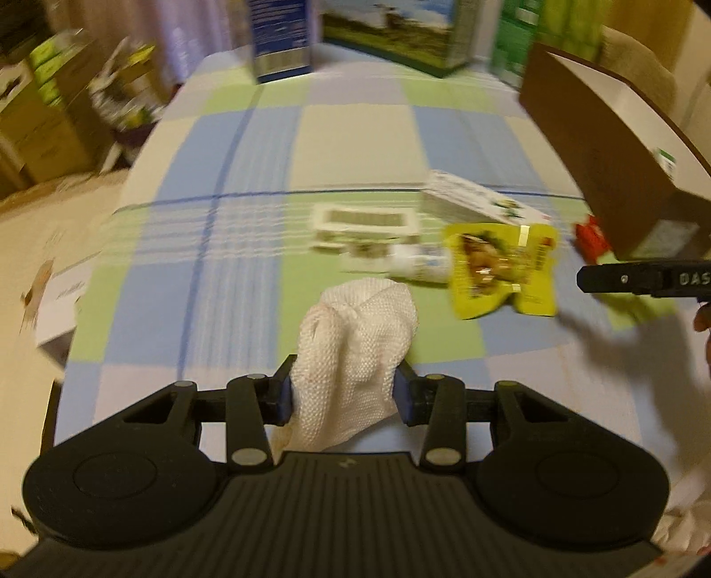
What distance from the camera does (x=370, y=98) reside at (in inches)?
16.18

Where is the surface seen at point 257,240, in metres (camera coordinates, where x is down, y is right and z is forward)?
(-0.037, -0.078, 0.277)

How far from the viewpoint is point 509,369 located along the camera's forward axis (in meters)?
0.218

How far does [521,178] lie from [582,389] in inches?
9.57

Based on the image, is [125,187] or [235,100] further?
[235,100]

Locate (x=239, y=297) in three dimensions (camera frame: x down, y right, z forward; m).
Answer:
(0.011, -0.084, 0.246)

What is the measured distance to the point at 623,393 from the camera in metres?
0.201

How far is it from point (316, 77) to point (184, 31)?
117.5 centimetres

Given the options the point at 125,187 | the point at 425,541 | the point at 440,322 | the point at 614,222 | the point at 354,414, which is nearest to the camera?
the point at 425,541

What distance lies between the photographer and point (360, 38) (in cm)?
49.1

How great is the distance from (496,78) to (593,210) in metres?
0.351

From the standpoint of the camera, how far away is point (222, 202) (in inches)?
11.82

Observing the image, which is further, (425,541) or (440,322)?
(440,322)

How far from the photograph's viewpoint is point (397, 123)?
1.240 feet

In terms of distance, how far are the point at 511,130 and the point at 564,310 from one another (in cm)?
28.5

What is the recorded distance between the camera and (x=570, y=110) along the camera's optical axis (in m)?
0.319

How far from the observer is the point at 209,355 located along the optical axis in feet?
0.721

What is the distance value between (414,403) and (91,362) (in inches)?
10.06

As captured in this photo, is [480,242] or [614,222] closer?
[480,242]

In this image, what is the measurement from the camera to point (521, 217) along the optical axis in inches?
10.56

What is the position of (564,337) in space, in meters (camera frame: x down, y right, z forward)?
(0.045, 0.180, 0.232)

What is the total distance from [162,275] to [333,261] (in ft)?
0.486

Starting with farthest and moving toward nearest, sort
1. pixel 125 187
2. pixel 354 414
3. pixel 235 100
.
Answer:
pixel 235 100 > pixel 125 187 > pixel 354 414
